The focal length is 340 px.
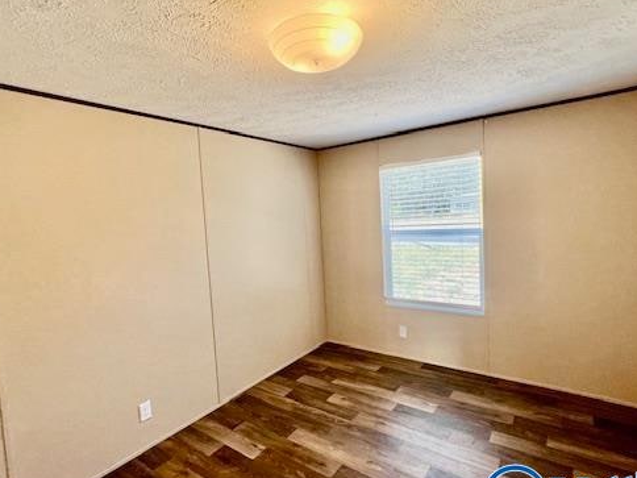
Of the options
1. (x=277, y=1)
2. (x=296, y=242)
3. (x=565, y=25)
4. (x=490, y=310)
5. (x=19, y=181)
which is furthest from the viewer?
(x=296, y=242)

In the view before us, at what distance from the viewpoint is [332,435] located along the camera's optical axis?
7.60 feet

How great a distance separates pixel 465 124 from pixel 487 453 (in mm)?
2446

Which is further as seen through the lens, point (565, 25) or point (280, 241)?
point (280, 241)

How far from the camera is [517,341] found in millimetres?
2830

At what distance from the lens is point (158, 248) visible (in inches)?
92.9

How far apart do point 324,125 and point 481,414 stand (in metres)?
2.51

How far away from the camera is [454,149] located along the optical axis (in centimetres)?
297

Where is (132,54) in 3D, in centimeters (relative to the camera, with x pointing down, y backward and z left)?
(-81, -148, 82)

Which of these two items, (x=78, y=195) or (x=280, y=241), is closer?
(x=78, y=195)

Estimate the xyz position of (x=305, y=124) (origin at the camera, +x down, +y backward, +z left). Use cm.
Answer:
(-94, -277, 10)

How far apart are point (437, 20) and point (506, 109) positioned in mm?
1616

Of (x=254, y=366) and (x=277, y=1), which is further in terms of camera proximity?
(x=254, y=366)

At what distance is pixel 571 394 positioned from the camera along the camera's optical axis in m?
2.62

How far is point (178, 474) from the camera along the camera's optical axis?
2.02 meters

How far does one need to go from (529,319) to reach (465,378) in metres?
0.75

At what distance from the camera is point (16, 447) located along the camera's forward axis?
1.72 m

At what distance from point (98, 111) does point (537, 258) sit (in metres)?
3.28

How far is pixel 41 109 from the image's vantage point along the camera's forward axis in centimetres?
183

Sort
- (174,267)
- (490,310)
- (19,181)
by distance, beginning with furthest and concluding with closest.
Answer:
(490,310), (174,267), (19,181)

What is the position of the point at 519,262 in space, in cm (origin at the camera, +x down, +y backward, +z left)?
(19, -277, -163)

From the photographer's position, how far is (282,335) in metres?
3.40

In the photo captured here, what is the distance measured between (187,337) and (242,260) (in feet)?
2.59
